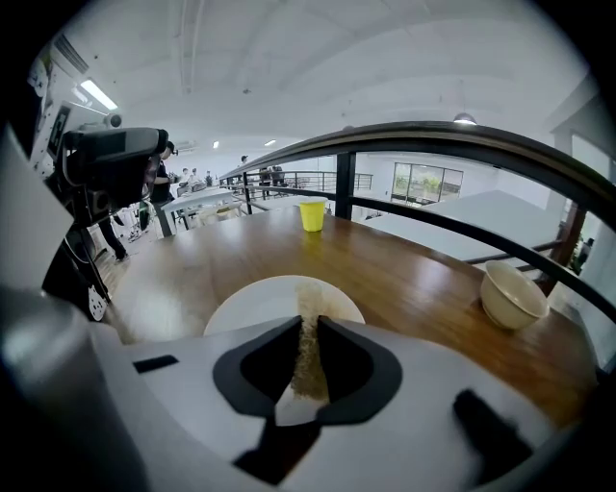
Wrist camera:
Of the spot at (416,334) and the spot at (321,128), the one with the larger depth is the spot at (321,128).
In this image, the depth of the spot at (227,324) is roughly 12.9 cm.
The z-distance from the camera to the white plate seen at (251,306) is 15.2 cm.
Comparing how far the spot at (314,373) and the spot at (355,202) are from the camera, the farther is the spot at (355,202).
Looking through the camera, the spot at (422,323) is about 12.7 cm away.
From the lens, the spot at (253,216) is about 51.3 cm away.
